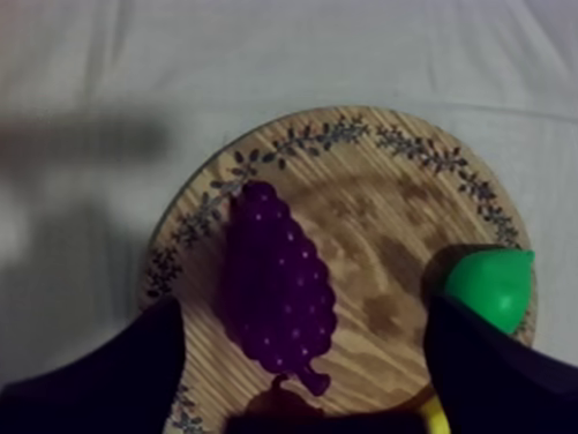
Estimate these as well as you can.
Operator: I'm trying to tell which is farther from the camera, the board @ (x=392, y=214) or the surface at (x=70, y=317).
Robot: The board @ (x=392, y=214).
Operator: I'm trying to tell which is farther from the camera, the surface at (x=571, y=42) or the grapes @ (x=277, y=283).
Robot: The surface at (x=571, y=42).
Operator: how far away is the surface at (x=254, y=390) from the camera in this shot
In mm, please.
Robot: ~300 mm.
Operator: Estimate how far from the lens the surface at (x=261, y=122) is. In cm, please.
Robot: ~31.4 cm.
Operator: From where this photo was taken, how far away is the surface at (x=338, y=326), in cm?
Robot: ~31.8 cm.
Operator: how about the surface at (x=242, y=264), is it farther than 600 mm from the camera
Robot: No.
